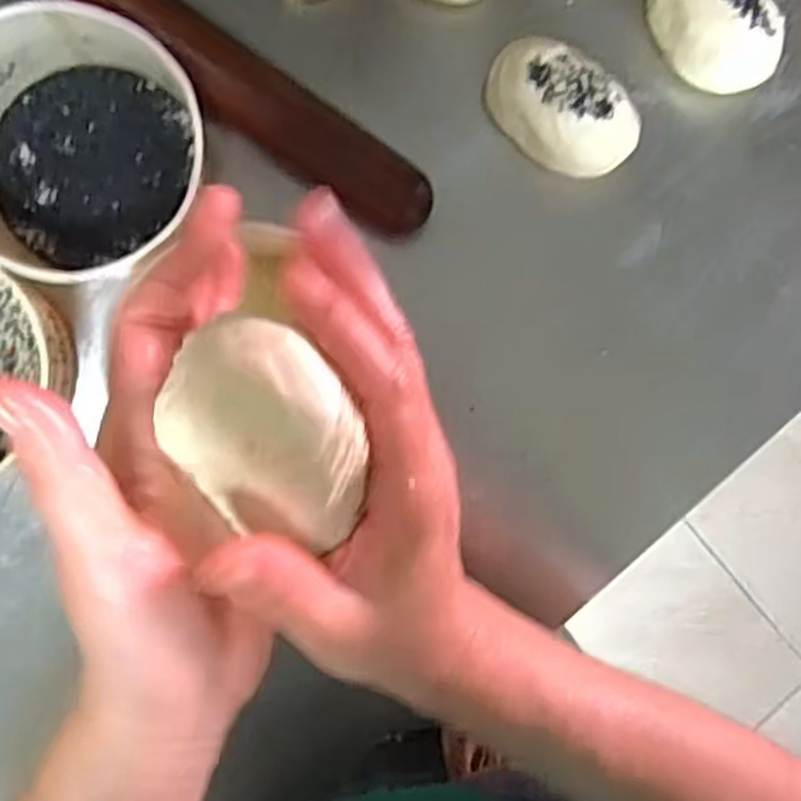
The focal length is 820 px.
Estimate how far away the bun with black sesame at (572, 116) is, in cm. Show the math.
Opposite edges: (497, 55), (623, 162)
Actual span ≈ 9.3 cm
Span in the image = √((623 - 497)² + (162 - 55)²) = 165 px
Depth = focal length × actual span / span in the image = 820 × 9.3 / 165 = 46.2 cm
